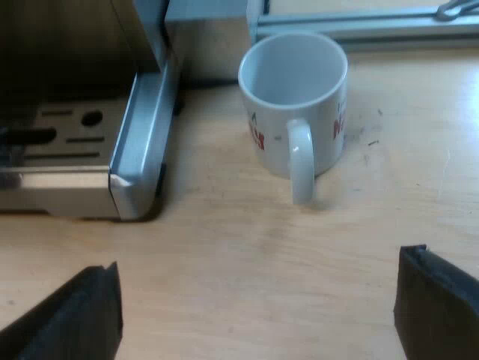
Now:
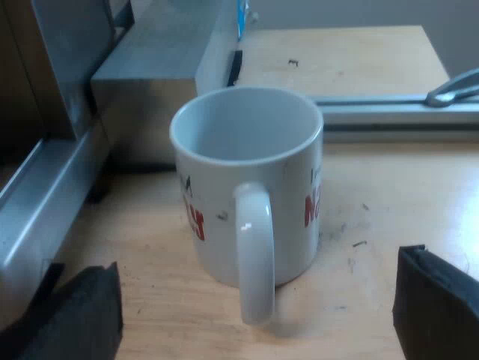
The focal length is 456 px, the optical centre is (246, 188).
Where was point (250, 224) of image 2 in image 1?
[298, 147]
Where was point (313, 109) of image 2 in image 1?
[340, 56]
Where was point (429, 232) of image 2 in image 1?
[428, 134]
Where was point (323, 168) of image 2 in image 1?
[349, 78]
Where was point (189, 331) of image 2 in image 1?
[257, 208]
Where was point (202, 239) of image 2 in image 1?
[262, 149]
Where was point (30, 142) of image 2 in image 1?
[128, 77]
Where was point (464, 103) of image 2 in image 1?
[468, 15]
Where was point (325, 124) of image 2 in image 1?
[352, 37]
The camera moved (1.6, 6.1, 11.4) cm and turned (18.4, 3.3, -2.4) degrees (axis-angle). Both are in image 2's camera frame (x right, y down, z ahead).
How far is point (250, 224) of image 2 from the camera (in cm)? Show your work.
Match in image 1: (298, 147)
Lens distortion: small
Without the rotation = (298, 147) rotated by (-18.4, -3.3, 2.4) degrees = (271, 297)
Parallax in y = 297 - 224 = 73 px
Pixels from centre = 297 - 188 = 109 px
Depth = (focal length × move down - pixels from centre × move ahead) / parallax = (456 × 6.1 - 109 × 11.4) / 73 = (2781.6 - 1242.6) / 73 = 1539 / 73 = 21.1 cm
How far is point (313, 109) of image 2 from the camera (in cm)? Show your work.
Match in image 1: (340, 56)
Lens distortion: small
Without the rotation = (340, 56) rotated by (-18.4, -3.3, 2.4) degrees = (312, 210)
Parallax in y = 210 - 109 = 101 px
Pixels from centre = 210 - 188 = 22 px
Depth = (focal length × move down - pixels from centre × move ahead) / parallax = (456 × 6.1 - 22 × 11.4) / 101 = (2781.6 - 250.8) / 101 = 2530.8 / 101 = 25.1 cm
